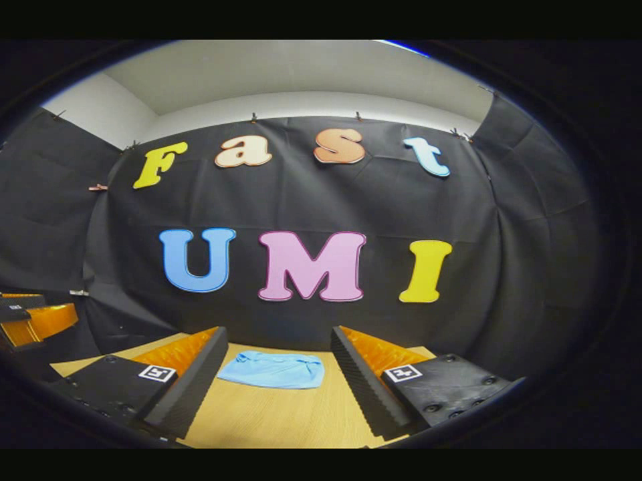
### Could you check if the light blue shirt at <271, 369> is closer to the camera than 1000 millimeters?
yes

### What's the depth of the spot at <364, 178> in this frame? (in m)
roughly 0.713 meters

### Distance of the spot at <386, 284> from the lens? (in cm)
roughly 71.5 centimeters

